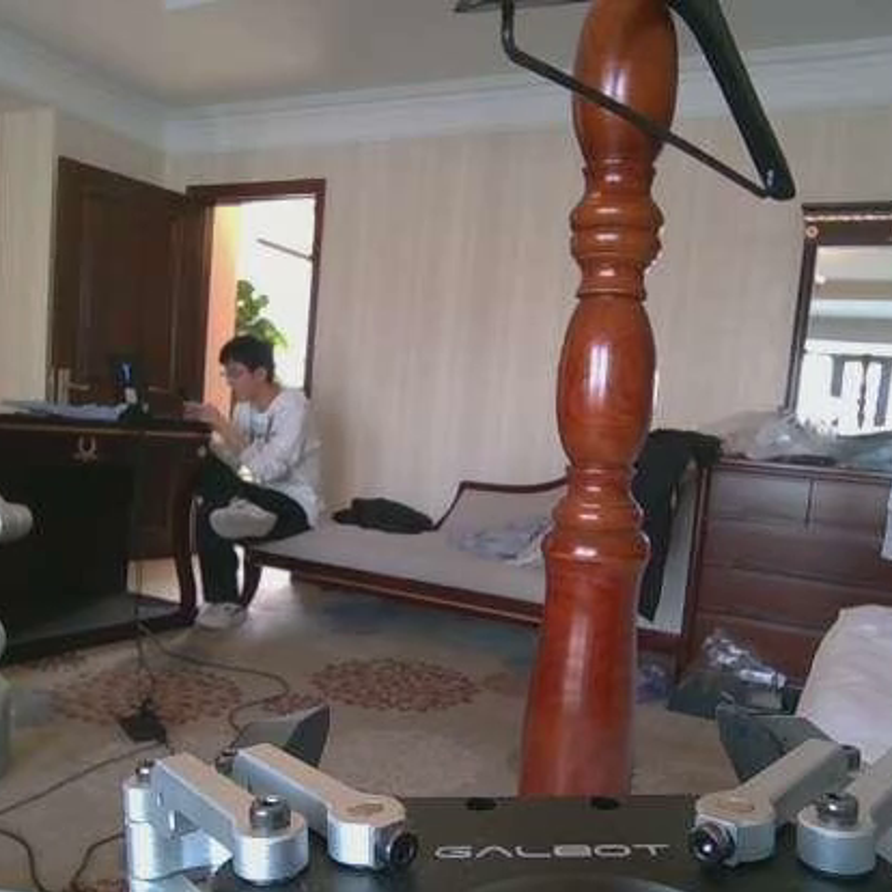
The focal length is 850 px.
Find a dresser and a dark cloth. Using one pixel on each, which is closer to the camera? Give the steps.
Dresser: pixel (789, 537), depth ≈ 306.2 cm
Dark cloth: pixel (382, 516), depth ≈ 407.6 cm
Comparison: 306.2 < 407.6
Answer: dresser
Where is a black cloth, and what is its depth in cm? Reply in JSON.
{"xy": [220, 485], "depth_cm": 341.1}
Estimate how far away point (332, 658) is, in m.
3.20
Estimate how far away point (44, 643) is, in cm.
284.5
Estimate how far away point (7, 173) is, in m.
4.26
